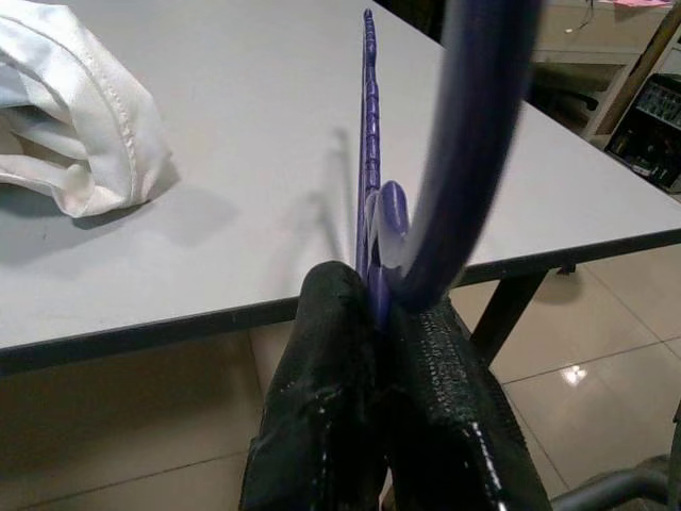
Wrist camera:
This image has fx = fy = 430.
For pixel (490,359) and pixel (214,331), whose distance to the camera is larger?
Answer: Pixel (490,359).
For pixel (48,244) and pixel (334,157), whose distance to the camera is larger?
Answer: Pixel (334,157).
For pixel (167,332) and pixel (512,245), whose distance to the camera is larger?
Answer: Pixel (512,245).
If I'm looking through this camera, how far away is pixel (294,388)? Report lengths in cm.
Answer: Approximately 6.2 cm.
Give the 3D distance separating pixel (214,331) and pixel (294,388). Report lengths in cm.
Answer: Approximately 14.5 cm.
Calculate the distance from pixel (167,332) to pixel (334,157). Report lengths in cm.
Answer: Approximately 16.7 cm.
Say how far pixel (512,245) is from pixel (490,359). Report lengths in cm.
Answer: Approximately 24.3 cm.
